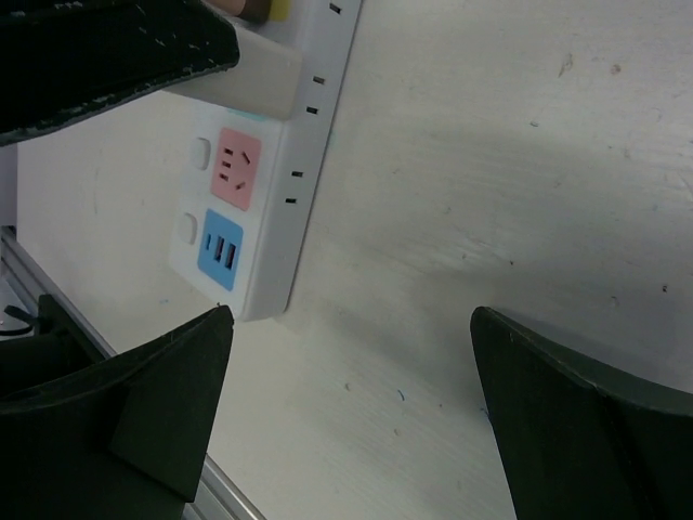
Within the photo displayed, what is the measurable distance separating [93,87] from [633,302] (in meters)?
0.168

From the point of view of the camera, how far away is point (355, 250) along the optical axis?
0.199 meters

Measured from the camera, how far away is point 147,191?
12.82 inches

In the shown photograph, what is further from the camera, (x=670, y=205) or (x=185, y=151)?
(x=185, y=151)

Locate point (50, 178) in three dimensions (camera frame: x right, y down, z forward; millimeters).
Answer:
(-343, -100, 474)

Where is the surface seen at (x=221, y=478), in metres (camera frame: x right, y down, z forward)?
(-0.090, 0.142, 0.283)

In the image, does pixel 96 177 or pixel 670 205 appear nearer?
pixel 670 205

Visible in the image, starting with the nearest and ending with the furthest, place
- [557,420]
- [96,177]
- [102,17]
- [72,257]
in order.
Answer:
[557,420] < [102,17] < [96,177] < [72,257]

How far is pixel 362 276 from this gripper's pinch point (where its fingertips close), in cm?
5.0

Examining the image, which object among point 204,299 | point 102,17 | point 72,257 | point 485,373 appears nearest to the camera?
point 102,17

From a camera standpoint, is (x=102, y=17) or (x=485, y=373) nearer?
(x=102, y=17)

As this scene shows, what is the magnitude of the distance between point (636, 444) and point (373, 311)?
13.7 centimetres

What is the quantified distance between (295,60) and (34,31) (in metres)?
0.089

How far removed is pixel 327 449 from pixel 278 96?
171mm

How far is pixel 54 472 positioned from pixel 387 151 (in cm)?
15.7

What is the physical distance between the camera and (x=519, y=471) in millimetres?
108

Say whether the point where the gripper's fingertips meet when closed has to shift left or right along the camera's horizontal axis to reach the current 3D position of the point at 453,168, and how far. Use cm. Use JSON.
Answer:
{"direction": "right", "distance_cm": 3.9}

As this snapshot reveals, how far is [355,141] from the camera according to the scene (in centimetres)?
19.5

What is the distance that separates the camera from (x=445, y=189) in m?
0.168

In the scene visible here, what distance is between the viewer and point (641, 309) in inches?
5.08

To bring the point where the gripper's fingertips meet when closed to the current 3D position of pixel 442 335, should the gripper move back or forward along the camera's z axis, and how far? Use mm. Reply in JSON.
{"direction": "forward", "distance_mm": 24}

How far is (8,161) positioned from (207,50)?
2.002ft

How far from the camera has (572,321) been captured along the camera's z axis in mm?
142

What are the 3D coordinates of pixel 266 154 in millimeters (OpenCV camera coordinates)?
(-39, -50, 190)

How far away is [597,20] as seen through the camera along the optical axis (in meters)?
0.132

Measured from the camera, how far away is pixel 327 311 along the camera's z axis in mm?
213

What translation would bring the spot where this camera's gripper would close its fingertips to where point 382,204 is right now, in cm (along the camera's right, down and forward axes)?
(1.3, -4.5, 3.8)
